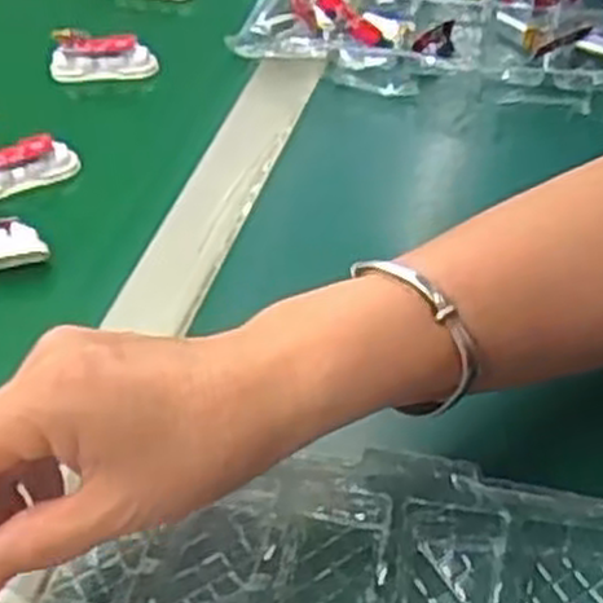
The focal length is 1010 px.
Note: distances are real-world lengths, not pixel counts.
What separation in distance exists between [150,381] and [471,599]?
0.146m

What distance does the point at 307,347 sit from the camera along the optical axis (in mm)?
338

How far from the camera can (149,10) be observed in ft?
2.386

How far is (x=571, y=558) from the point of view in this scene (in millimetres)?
368

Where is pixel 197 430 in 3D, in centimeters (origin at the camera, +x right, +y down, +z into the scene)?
(-3.2, 4.1, 32.1)

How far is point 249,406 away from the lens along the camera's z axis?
1.068 ft

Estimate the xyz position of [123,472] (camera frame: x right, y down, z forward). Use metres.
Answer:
(-0.054, 0.053, 0.320)

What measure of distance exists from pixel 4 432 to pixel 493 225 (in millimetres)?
183

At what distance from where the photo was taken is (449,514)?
0.379 m

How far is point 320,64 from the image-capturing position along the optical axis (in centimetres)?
61.5

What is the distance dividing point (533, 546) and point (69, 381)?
0.181 metres

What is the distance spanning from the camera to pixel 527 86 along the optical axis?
58.3cm

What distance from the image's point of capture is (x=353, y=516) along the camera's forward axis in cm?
39.0

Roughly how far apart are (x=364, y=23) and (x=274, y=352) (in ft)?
1.160

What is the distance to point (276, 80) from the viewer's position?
61.0 cm

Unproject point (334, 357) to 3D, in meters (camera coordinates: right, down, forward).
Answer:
(0.011, 0.019, 0.337)

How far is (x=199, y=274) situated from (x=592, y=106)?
0.243m

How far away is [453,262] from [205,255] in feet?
0.599
